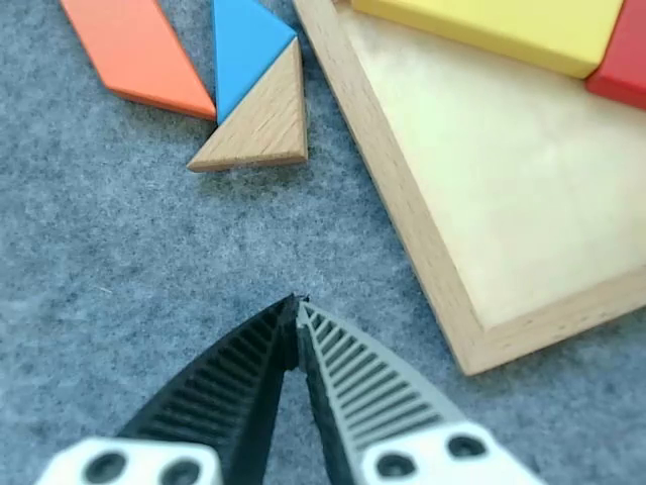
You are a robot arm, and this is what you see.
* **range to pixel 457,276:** 0.120 metres
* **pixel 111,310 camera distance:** 0.139 metres
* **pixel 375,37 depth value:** 0.132 metres
